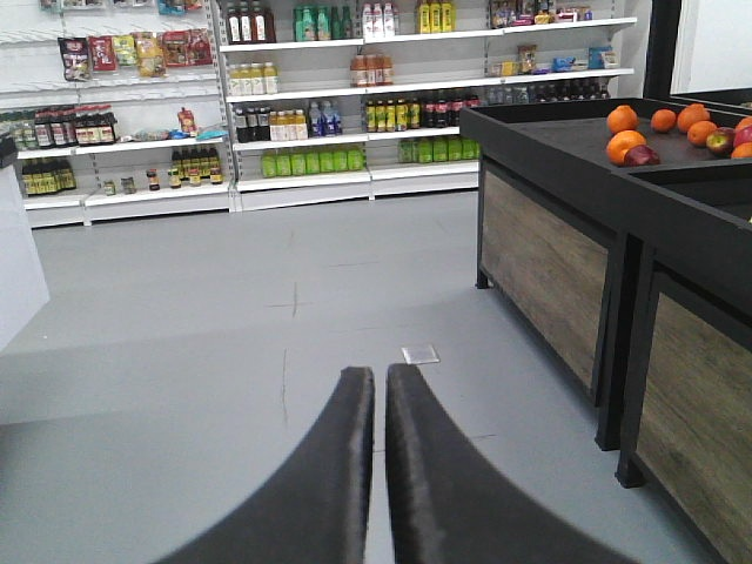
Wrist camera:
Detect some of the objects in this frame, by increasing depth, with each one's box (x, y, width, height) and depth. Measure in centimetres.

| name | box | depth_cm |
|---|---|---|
| black wooden produce stand | [461, 99, 291, 465] | 131.9 |
| red apple | [624, 145, 36, 22] | 144.1 |
| orange fruit | [731, 142, 21, 17] | 144.2 |
| orange fruit | [606, 130, 40, 36] | 149.8 |
| red apple | [733, 126, 19, 22] | 153.8 |
| red apple | [706, 127, 30, 29] | 161.5 |
| orange fruit | [687, 121, 31, 26] | 173.9 |
| orange fruit | [606, 105, 33, 29] | 188.9 |
| orange fruit | [677, 103, 34, 30] | 191.0 |
| orange fruit | [651, 108, 26, 25] | 198.4 |
| snack bag | [58, 38, 34, 43] | 379.6 |
| snack bag | [112, 35, 25, 32] | 383.8 |
| snack bag | [88, 36, 30, 36] | 384.3 |
| snack bag | [133, 32, 33, 46] | 387.0 |
| green bottle | [418, 137, 16, 26] | 423.3 |

